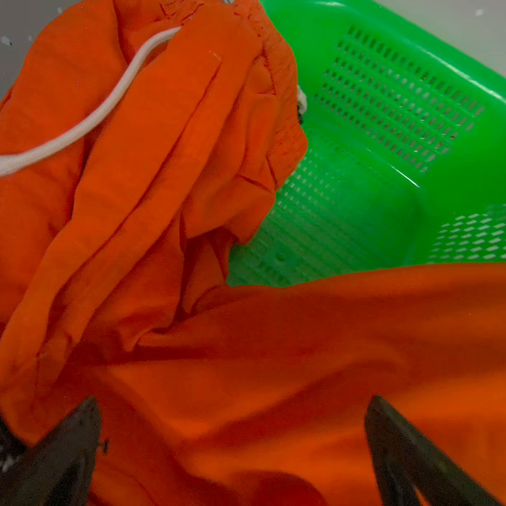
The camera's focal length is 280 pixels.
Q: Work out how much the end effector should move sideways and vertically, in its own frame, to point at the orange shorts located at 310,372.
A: To center the orange shorts located at 310,372 on the tool axis, the gripper moves 4.1 cm to the right and 2.9 cm down.
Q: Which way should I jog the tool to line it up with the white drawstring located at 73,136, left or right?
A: Left, judging by the image.
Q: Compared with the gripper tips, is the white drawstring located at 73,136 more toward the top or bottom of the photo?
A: The white drawstring located at 73,136 is nearer the top of the photo than the gripper tips.
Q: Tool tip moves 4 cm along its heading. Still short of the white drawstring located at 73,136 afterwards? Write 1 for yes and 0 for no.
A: 1
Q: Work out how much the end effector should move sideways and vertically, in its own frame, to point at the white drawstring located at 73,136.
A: It's 7.1 cm to the left and 7.2 cm up in the gripper's frame.
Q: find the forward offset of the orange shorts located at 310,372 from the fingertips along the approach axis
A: Looks like 3.9 cm.
